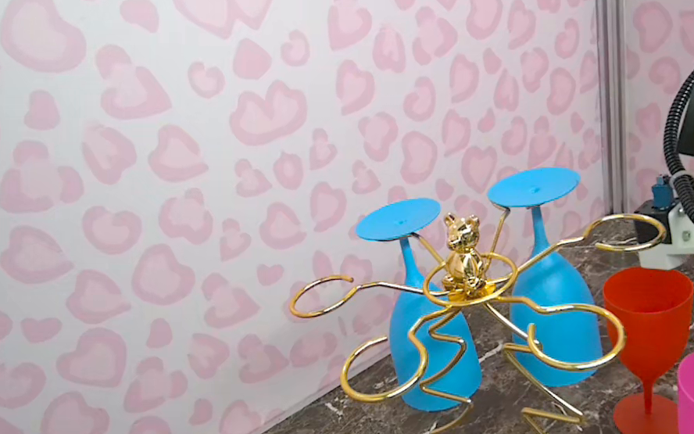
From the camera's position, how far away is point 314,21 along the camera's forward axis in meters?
0.711

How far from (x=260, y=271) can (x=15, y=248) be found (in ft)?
0.879

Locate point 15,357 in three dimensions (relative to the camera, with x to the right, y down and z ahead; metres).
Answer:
(-0.369, 0.153, 0.629)

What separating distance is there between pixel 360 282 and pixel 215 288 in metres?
0.212

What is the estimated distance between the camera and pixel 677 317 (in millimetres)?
457

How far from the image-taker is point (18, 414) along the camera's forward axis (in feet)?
2.095

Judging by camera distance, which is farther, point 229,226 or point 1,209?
point 229,226

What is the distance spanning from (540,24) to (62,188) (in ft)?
2.327

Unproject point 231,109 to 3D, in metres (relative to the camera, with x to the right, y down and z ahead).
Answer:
(-0.136, -0.117, 0.686)

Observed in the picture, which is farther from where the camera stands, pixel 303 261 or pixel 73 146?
pixel 303 261

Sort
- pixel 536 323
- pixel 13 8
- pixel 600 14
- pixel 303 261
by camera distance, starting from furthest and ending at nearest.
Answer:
pixel 600 14
pixel 303 261
pixel 13 8
pixel 536 323

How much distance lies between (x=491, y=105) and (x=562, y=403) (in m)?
0.457

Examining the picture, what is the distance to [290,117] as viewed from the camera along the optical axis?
0.719 meters

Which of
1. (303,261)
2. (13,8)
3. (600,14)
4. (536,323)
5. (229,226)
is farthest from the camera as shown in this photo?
(600,14)

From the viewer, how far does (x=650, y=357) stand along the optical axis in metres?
0.478

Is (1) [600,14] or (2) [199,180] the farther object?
(1) [600,14]

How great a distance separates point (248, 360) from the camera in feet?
2.452

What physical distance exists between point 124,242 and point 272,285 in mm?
188

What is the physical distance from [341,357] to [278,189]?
0.869 feet

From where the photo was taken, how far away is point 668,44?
830 millimetres

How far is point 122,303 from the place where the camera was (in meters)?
0.668

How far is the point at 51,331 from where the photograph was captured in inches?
25.21

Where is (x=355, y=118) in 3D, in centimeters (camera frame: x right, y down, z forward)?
(1.6, -12.3, 75.7)
